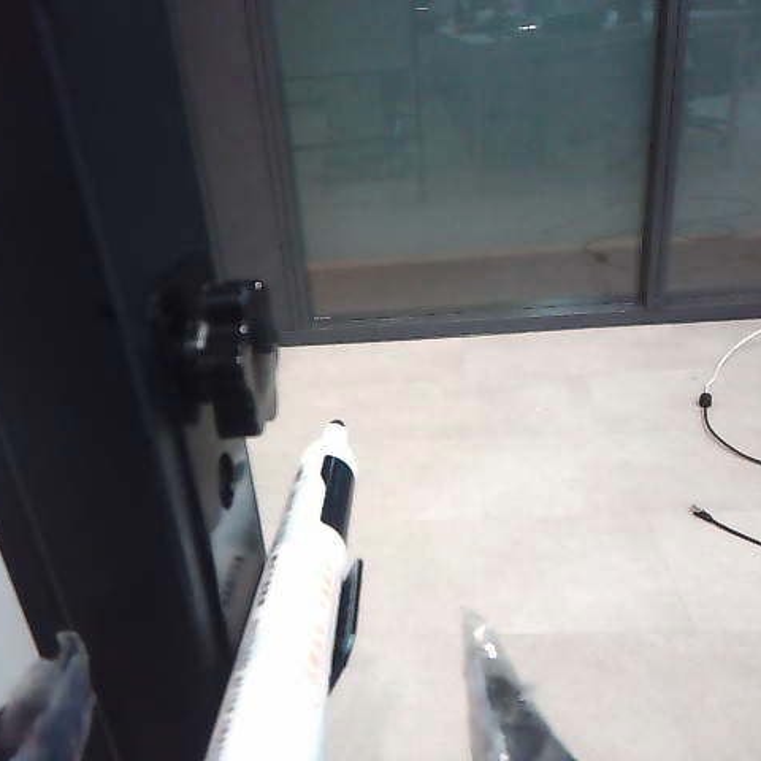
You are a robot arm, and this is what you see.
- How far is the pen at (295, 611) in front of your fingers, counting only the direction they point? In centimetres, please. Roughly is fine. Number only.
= 2
